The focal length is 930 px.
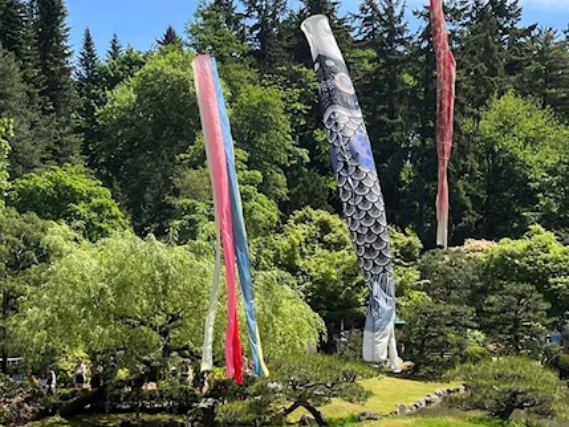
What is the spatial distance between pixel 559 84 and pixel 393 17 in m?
11.2

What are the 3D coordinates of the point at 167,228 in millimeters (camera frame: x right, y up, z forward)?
(-4939, -661, 39210)

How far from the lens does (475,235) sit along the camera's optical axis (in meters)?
47.8

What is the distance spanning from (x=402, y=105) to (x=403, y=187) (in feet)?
15.0

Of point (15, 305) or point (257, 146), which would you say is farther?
point (257, 146)

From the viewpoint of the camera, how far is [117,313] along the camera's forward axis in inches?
834

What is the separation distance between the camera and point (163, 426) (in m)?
22.4

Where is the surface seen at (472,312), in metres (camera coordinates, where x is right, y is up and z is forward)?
(6.11, -3.23, 30.36)

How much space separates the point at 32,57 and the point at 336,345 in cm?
2900

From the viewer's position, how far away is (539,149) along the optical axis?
49.0 meters

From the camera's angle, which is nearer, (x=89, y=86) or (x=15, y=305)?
(x=15, y=305)

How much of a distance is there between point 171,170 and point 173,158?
1.05 metres

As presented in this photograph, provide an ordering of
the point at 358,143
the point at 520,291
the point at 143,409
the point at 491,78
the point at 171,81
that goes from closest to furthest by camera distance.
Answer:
the point at 358,143 < the point at 143,409 < the point at 520,291 < the point at 171,81 < the point at 491,78

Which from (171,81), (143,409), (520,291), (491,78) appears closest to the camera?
(143,409)

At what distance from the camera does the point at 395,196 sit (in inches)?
1992

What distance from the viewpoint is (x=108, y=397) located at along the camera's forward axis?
75.7ft

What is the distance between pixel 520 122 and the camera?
49.7 m

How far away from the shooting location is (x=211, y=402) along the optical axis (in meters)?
23.1

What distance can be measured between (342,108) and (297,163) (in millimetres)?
30847

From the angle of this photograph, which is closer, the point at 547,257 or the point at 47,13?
the point at 547,257

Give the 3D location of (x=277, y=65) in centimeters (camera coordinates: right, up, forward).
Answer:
(-44, 865, 5626)

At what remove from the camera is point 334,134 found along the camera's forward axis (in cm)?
1942

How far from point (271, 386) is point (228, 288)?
18.0ft
